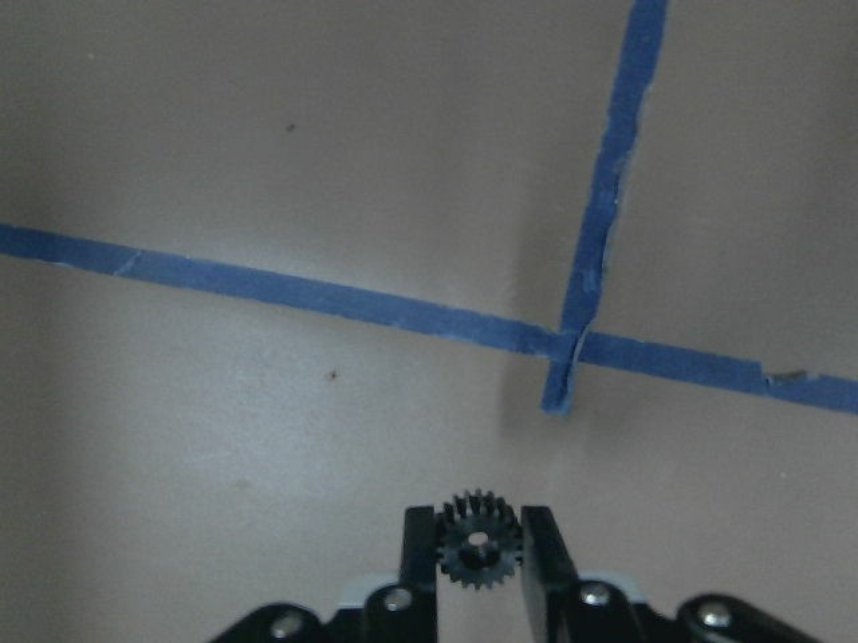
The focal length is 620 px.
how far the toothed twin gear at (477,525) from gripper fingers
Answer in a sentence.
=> Distance from the claw tips to the toothed twin gear at (477,525) is estimated at 0.019 metres.
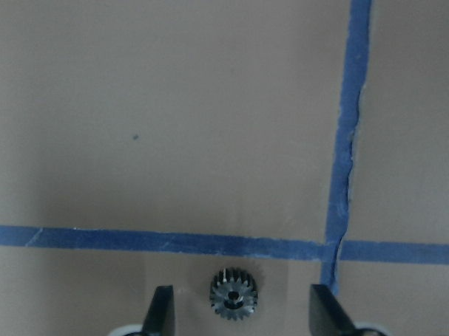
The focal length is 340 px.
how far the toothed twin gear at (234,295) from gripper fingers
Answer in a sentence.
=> Distance from the claw tips to the toothed twin gear at (234,295) is estimated at 0.005 metres.
